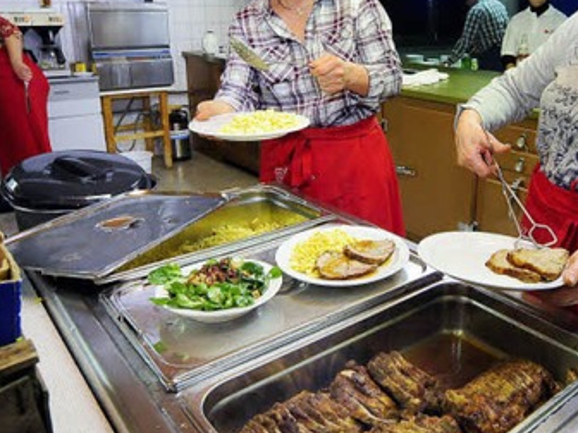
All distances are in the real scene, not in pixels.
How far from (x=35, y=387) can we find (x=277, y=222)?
114 centimetres

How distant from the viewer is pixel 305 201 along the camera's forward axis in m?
1.62

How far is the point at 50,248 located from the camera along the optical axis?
131cm

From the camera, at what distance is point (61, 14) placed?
17.4 feet

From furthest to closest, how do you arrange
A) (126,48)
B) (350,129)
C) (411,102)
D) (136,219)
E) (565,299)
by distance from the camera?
(126,48)
(411,102)
(350,129)
(136,219)
(565,299)

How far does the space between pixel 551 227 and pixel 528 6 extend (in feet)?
9.67

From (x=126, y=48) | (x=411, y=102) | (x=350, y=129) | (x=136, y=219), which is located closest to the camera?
(x=136, y=219)

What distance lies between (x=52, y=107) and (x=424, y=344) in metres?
4.45

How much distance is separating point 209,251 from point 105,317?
286 mm

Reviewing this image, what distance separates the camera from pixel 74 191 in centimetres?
164

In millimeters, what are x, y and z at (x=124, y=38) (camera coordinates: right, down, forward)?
(-1481, -1631, 5392)

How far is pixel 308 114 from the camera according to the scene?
189 cm

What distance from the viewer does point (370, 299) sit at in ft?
3.61

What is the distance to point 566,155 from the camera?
119 cm

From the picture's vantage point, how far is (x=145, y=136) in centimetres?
568

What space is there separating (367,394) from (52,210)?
1052 mm

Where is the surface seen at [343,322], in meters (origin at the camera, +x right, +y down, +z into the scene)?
(0.10, 0.19, 1.05)

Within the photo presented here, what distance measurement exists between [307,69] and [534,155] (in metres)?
1.48

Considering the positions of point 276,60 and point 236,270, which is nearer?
point 236,270

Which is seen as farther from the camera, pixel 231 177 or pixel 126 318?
pixel 231 177

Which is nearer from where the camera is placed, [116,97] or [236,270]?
[236,270]

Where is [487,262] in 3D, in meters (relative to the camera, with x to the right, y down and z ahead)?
(0.39, 0.09, 1.09)

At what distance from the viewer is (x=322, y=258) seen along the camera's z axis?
1.20 meters
